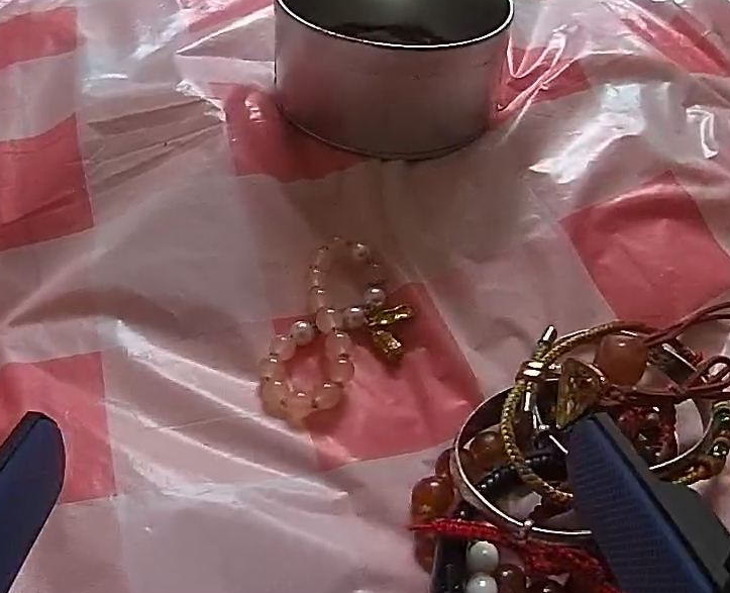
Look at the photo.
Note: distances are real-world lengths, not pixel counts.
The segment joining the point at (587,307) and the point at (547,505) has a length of 3 in.
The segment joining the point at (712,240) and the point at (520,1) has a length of 7 in.
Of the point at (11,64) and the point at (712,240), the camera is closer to the point at (712,240).
